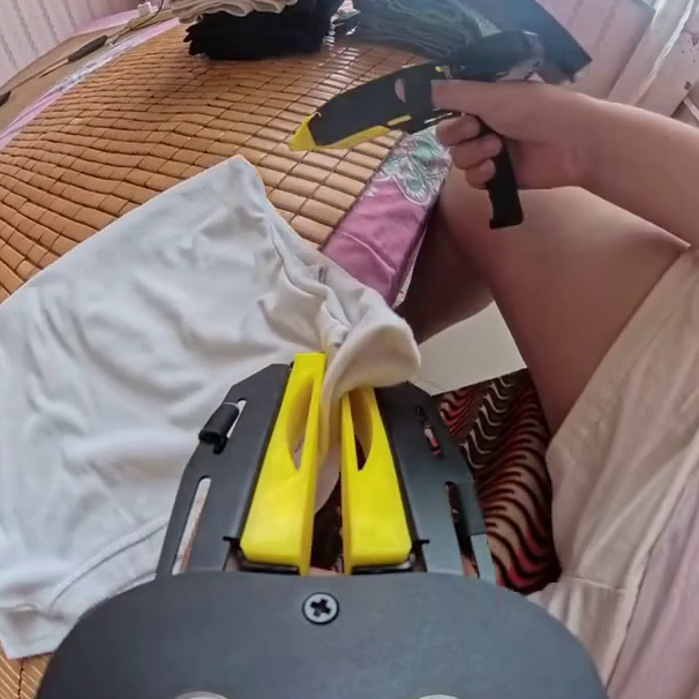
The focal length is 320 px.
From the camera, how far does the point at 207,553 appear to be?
5.5cm

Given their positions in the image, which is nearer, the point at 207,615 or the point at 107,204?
the point at 207,615

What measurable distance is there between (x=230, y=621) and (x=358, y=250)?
27.2 centimetres

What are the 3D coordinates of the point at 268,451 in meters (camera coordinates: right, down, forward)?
(-0.021, 0.026, 0.080)

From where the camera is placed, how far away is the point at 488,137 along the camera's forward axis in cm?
17.1

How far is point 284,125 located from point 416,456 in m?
0.40

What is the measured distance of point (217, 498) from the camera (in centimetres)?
6.6

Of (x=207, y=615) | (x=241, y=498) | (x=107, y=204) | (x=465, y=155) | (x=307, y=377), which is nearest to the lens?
(x=207, y=615)

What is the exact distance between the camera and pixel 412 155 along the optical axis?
1.079ft

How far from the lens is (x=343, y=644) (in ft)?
0.13

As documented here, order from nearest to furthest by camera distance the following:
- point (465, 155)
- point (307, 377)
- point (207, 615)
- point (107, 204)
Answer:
point (207, 615)
point (307, 377)
point (465, 155)
point (107, 204)

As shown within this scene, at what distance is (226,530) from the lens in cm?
6.0

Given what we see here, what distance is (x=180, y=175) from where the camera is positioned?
29.3 cm

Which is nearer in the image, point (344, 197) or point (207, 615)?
point (207, 615)

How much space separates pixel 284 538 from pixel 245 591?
1.6 centimetres

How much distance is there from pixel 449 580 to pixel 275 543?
0.116ft

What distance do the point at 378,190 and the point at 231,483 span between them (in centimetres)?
30.4

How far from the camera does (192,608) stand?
0.134 ft

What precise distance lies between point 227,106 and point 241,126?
0.221 ft

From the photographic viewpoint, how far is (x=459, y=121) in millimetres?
168

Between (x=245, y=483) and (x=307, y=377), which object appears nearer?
(x=245, y=483)

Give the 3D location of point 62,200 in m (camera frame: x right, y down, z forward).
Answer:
(-0.357, -0.190, 0.282)

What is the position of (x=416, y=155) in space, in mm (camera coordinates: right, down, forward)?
(79, -223, 331)
